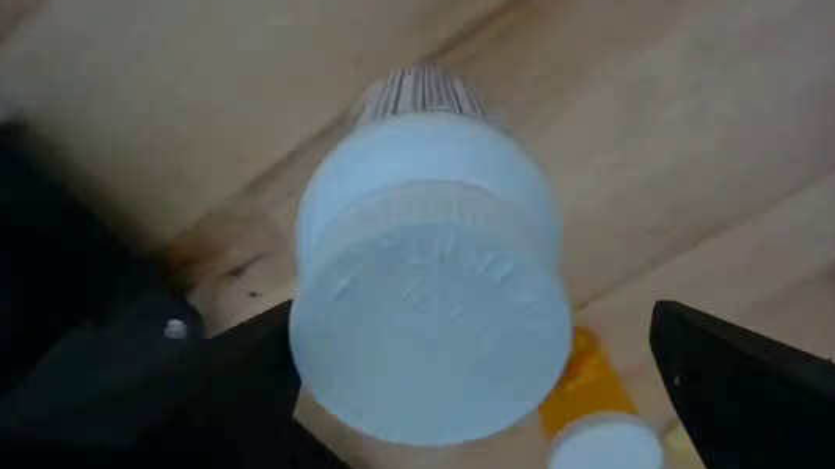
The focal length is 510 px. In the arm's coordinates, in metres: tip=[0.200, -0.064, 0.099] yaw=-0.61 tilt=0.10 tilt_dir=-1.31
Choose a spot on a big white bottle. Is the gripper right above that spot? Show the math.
Big white bottle: pixel (430, 301)
Where the gripper would land: (487, 325)
Offset right in the picture ≈ -0.013 m
Offset up in the picture ≈ 0.019 m
Picture right, in the arm's axes = (cos(yaw), sin(yaw)) = (cos(-0.61), sin(-0.61)) = (0.820, -0.573)
Picture up, in the arm's axes = (-sin(yaw), cos(yaw)) = (0.573, 0.820)
Move = offset right * picture right + offset up * picture up = -0.013 * (0.820, -0.573) + 0.019 * (0.573, 0.820) = (0.000, 0.023) m
Target = tip + move = (0.200, -0.064) + (0.000, 0.023) = (0.200, -0.041) m
Distance to move = sqrt(0.000^2 + 0.023^2) = 0.023 m
Lined up (within 0.02 m)? 0.023 >= 0.02, so no
